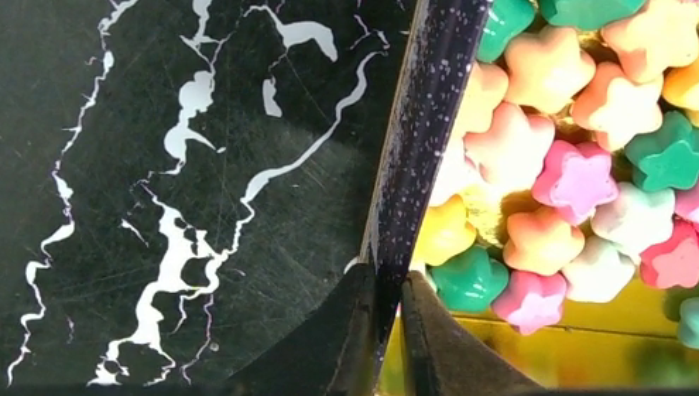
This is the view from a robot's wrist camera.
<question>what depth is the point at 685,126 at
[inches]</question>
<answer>about 6.0 inches</answer>
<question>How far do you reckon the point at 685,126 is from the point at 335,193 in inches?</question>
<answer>about 3.9 inches</answer>
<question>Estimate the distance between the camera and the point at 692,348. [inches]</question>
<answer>about 8.1 inches</answer>
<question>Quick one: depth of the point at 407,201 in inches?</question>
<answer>about 4.6 inches</answer>
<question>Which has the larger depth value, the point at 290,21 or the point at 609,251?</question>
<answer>the point at 609,251</answer>
